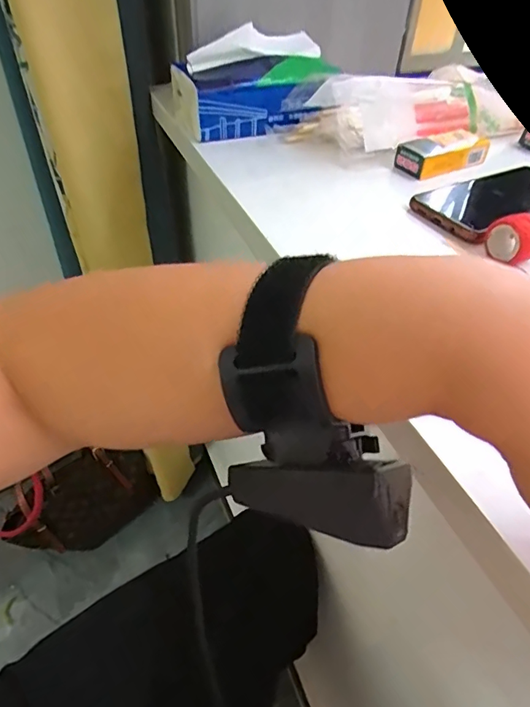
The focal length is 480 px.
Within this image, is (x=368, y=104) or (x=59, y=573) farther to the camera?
(x=59, y=573)

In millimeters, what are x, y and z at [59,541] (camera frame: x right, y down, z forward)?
(-402, 367, 947)

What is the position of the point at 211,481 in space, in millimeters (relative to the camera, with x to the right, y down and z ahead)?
(-121, 291, 1105)

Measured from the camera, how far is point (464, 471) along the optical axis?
0.756 feet

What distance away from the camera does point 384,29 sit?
1.975 ft

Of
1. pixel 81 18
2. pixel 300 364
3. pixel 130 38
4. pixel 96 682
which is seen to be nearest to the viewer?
pixel 300 364

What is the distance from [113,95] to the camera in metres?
0.605

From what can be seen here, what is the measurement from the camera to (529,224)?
0.351 metres

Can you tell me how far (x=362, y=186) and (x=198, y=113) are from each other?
18.6 centimetres

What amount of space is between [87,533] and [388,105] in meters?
0.921

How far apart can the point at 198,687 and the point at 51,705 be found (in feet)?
0.414

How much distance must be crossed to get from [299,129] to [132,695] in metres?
0.565

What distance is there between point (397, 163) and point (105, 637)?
549mm

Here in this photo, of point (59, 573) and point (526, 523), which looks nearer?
point (526, 523)

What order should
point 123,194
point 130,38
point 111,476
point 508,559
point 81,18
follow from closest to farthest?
point 508,559
point 81,18
point 130,38
point 123,194
point 111,476

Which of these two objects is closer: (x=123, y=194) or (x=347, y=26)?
(x=347, y=26)

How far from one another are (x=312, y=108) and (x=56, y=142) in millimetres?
323

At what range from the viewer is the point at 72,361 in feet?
0.633

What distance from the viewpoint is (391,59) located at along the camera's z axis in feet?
2.069

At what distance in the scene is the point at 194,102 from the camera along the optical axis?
48.4 centimetres

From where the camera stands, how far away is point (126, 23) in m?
0.588

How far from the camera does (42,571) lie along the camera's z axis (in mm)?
1003

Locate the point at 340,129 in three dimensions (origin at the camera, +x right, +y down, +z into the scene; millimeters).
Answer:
(74, -220, 477)
